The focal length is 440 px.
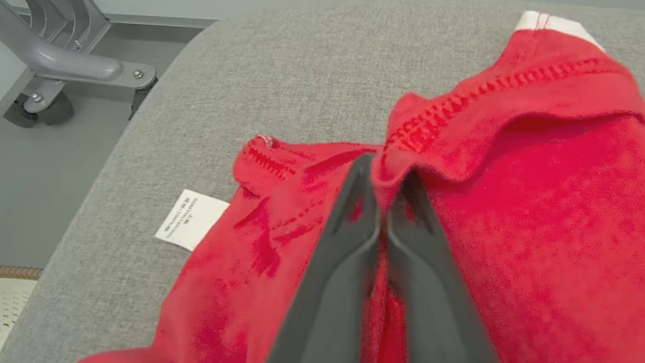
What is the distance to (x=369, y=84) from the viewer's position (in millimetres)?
229

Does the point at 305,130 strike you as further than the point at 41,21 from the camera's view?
No

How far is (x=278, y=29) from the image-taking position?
0.886 feet

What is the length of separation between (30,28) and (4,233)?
1.041 feet

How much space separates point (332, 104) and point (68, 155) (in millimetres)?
673

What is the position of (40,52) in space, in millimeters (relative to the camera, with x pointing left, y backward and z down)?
(445, -714, -205)

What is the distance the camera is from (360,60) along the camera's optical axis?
0.240 meters

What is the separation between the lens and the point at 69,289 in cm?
21.6

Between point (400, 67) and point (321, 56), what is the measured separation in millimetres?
47

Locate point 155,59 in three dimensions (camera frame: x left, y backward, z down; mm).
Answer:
(289, -775, -213)

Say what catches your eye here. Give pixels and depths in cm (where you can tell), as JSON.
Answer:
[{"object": "white care label", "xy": [189, 219], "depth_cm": 20.9}, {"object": "red garment", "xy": [601, 267]}]

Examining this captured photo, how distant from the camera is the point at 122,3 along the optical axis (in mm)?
751

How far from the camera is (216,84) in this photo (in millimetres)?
256

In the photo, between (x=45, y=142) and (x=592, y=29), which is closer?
(x=592, y=29)

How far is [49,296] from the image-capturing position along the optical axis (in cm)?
21.9

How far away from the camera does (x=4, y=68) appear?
703 millimetres

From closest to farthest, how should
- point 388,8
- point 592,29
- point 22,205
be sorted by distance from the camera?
1. point 592,29
2. point 388,8
3. point 22,205

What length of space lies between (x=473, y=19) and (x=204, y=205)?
0.589 feet
